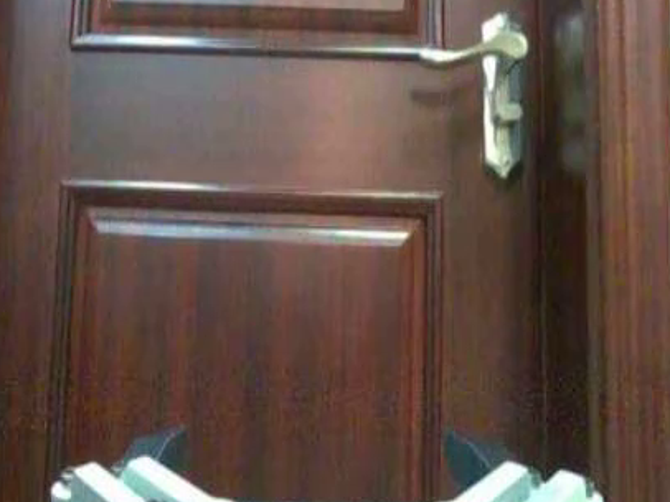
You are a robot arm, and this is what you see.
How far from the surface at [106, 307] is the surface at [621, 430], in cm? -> 52.2
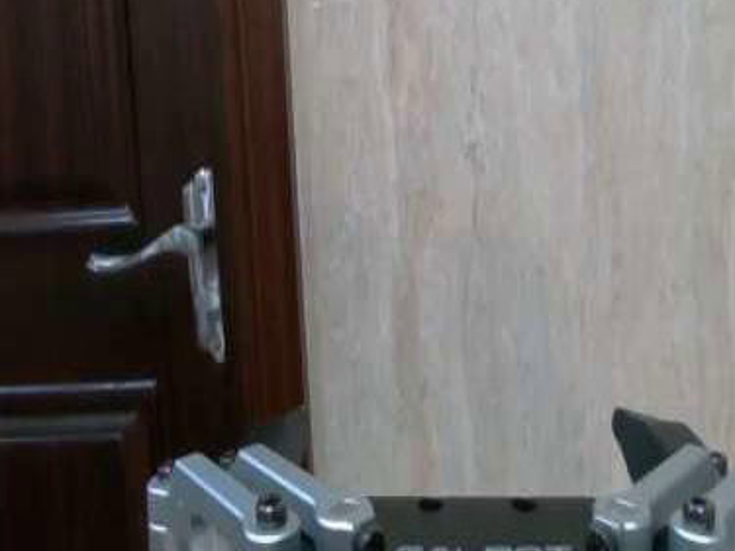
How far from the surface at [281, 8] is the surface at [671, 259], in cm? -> 35.6
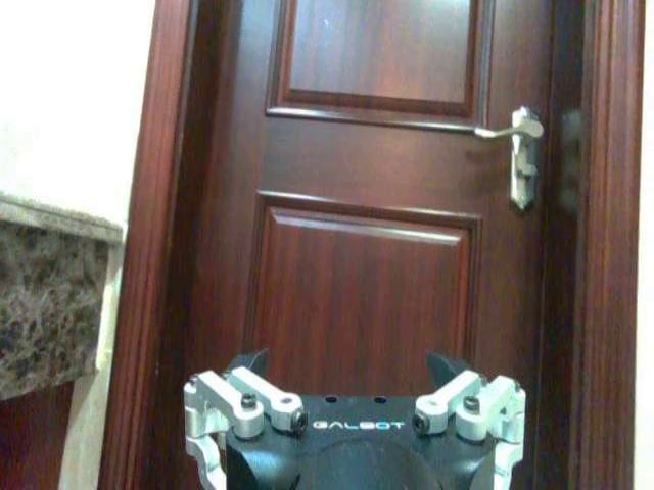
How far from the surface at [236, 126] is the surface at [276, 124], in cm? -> 8.4
